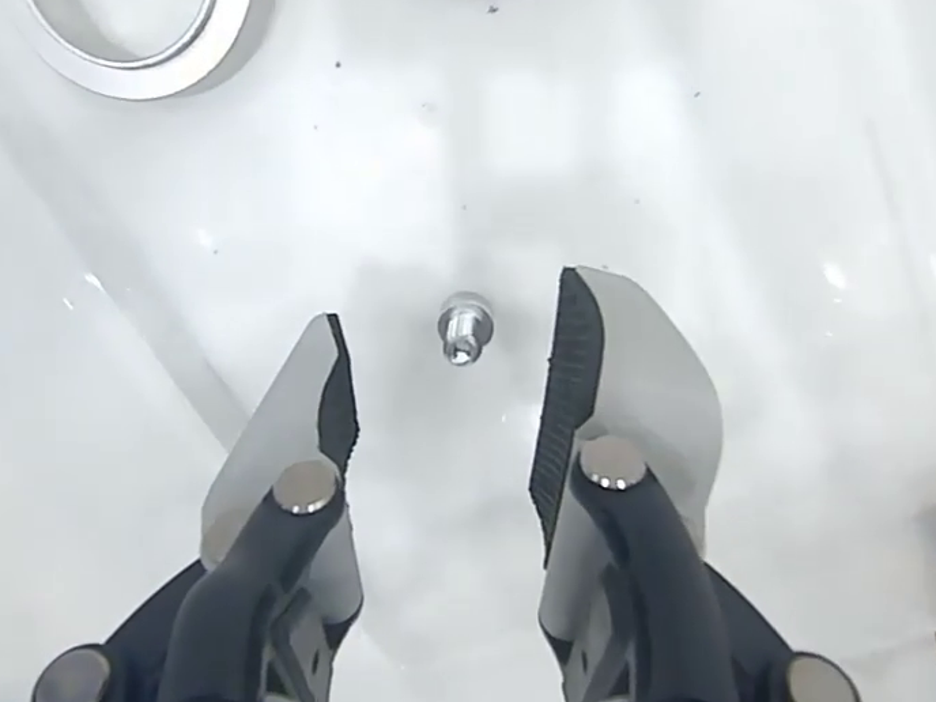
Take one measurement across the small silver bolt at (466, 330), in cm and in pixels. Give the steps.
Actual size ≈ 1.7 cm
Edge pixels: (458, 295), (474, 361)
Size in the image = √((474 - 458)² + (361 - 295)²) = 68 px
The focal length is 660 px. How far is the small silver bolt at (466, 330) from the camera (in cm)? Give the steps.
Depth = focal length · actual size / size in the image = 660 · 1.7 / 68 = 16.5 cm
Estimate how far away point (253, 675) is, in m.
0.064
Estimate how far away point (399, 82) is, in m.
0.146
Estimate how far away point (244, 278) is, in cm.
16.3
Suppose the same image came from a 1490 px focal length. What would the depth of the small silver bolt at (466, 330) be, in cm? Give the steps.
Depth = focal length · actual size / size in the image = 1490 · 1.7 / 68 = 37.2 cm
